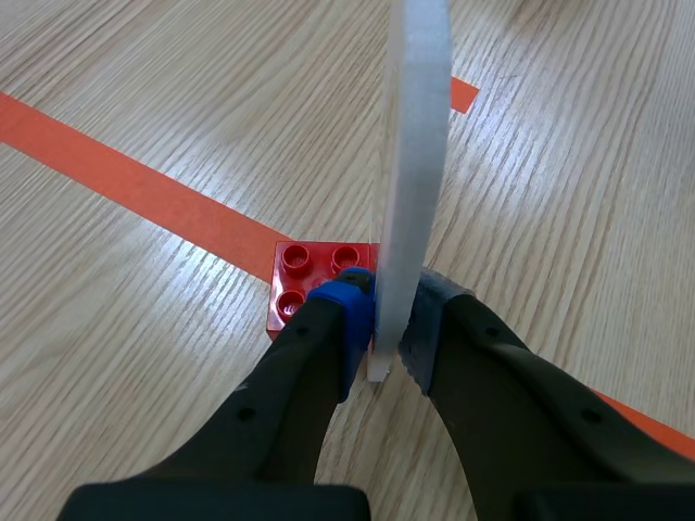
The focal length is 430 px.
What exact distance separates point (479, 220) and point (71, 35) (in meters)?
0.21

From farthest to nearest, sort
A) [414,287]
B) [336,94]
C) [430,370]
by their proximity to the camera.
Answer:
[336,94]
[430,370]
[414,287]

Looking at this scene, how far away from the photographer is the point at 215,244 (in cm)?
16.2

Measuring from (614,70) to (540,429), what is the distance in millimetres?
205

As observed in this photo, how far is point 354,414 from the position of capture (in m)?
0.14

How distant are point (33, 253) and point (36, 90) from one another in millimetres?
85

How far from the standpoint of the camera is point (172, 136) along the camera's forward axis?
0.18 metres

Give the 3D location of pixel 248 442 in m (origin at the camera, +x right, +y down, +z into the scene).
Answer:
(-0.019, 0.031, 0.077)

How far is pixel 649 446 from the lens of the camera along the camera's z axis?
0.07 meters

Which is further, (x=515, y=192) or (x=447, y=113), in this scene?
(x=515, y=192)

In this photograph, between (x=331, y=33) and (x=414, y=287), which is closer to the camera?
(x=414, y=287)

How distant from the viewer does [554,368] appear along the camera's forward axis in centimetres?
9.5

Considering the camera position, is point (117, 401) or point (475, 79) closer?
point (117, 401)

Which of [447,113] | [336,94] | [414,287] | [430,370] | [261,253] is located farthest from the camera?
[336,94]

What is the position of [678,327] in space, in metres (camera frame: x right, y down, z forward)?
(0.121, 0.021, 0.156)

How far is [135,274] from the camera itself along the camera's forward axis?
156mm

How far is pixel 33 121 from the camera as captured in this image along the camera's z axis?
18.3 centimetres

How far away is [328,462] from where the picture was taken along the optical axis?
0.13 metres

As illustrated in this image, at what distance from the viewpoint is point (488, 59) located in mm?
210

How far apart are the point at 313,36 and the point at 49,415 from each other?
0.643 feet

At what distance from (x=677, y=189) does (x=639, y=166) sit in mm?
18

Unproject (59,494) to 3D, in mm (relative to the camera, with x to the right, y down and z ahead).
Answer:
(-88, 68, 127)
